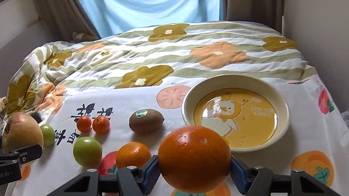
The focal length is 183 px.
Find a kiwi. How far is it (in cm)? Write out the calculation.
Position in the image: (146, 124)
Edge pixels: (128, 126), (163, 116)
Span in pixels = √((163 − 128)² + (126 − 116)²) = 36 px
True span ≈ 6.7 cm
Distance from the camera = focal length × true span ÷ span in pixels = 183 × 6.7 ÷ 36 = 34.1 cm
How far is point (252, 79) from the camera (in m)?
0.380
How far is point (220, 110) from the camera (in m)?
0.359
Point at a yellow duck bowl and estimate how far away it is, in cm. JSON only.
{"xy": [240, 79], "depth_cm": 39.1}
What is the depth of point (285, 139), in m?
0.302
